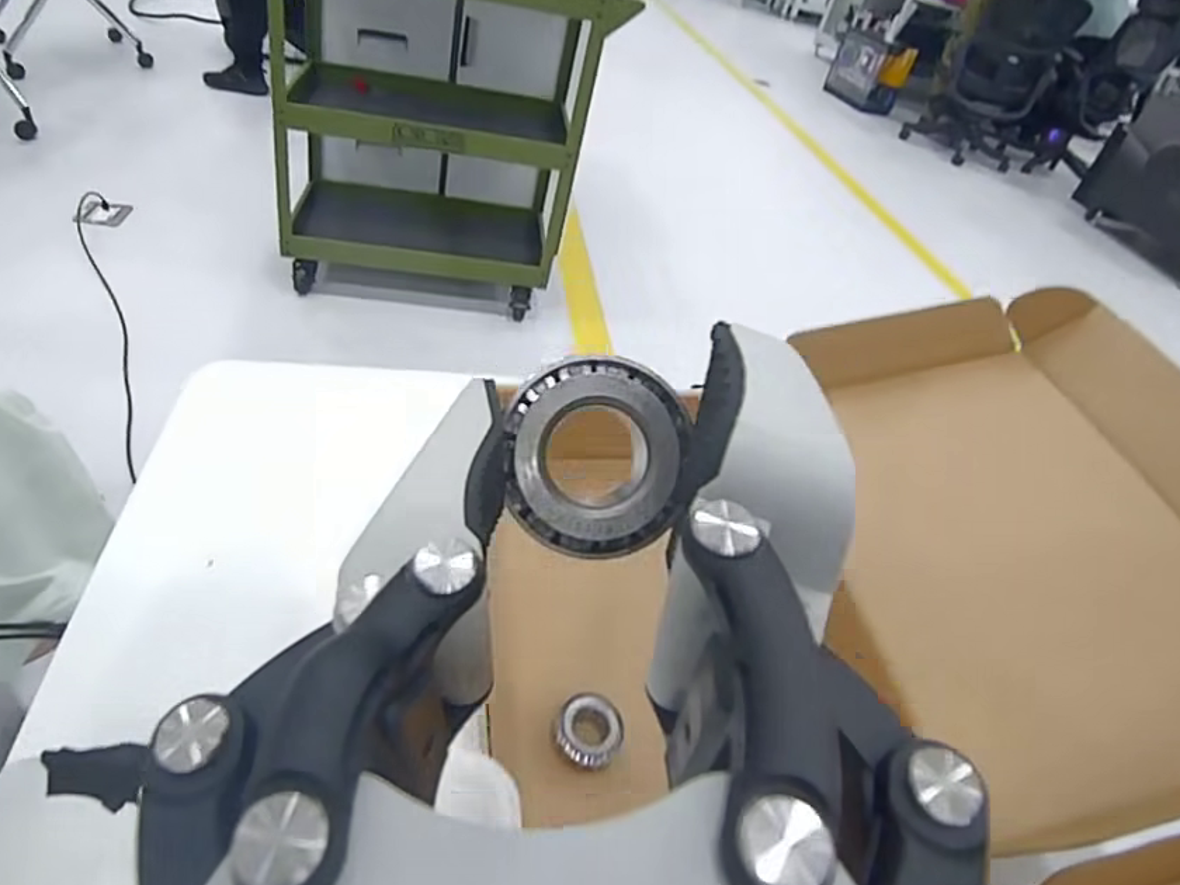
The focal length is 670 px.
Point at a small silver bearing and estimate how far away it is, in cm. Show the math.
Position in the image: (589, 733)
Opposite edges: (578, 765), (601, 696)
Apparent size = √((601 - 578)² + (765 - 696)²) = 73 px
Physical size ≈ 3.6 cm
Depth = focal length · physical size / apparent size = 670 · 3.6 / 73 = 33.0 cm
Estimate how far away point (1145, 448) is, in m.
0.402
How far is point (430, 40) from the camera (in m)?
1.565
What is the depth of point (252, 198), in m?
1.882
